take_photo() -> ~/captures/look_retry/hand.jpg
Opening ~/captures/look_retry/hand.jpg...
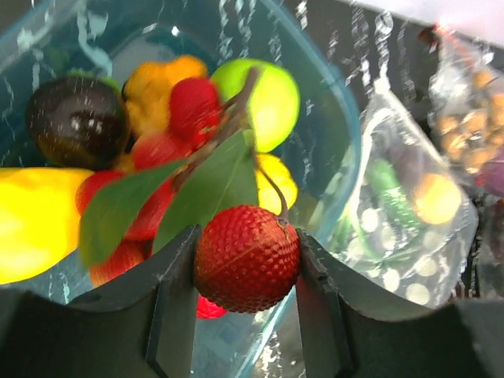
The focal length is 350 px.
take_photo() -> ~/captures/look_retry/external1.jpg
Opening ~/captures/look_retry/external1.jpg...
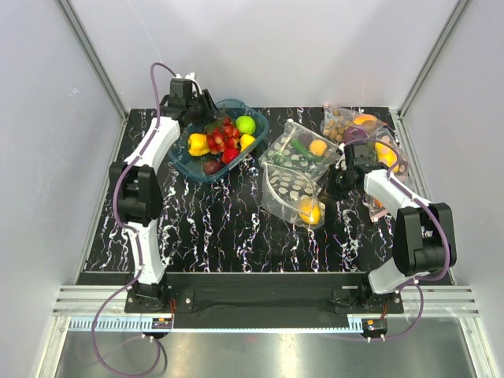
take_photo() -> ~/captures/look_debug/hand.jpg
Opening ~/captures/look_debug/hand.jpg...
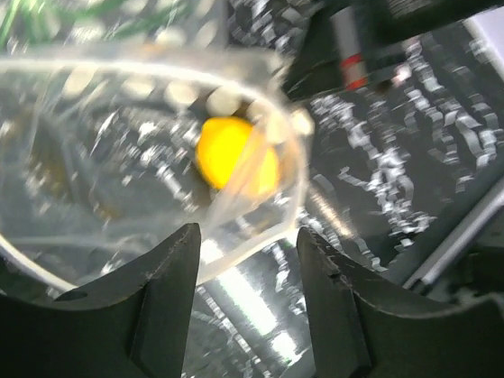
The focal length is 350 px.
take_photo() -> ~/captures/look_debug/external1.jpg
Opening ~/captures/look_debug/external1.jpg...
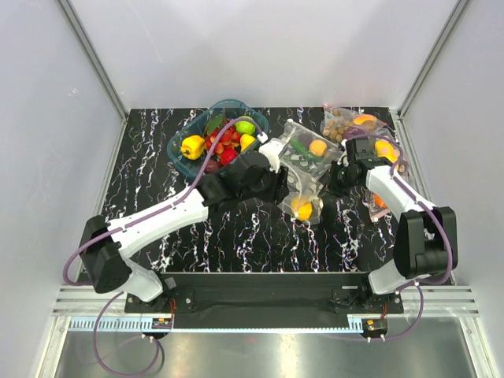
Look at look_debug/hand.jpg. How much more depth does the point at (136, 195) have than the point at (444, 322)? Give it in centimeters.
30.8 centimetres, approximately.
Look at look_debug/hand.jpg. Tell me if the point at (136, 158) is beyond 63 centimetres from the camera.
no
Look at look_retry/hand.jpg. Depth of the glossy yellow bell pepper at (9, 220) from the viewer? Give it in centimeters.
Its depth is about 19.6 centimetres.
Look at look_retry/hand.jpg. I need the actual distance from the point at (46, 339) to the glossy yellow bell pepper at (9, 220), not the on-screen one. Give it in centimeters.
Somewhere around 18.8 centimetres.
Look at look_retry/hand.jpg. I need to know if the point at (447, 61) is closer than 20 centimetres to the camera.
no
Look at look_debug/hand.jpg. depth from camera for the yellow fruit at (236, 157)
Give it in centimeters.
I'd say 33.4 centimetres.
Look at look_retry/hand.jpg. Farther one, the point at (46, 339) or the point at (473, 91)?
The point at (473, 91), by depth.
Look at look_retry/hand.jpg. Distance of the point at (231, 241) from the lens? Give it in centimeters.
It's roughly 11.8 centimetres from the lens.
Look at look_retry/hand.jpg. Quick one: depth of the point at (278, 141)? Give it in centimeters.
Roughly 29.3 centimetres.
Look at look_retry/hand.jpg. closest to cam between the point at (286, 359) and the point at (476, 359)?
The point at (476, 359) sits closer.
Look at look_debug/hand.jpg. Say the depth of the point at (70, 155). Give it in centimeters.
Approximately 33.9 centimetres.
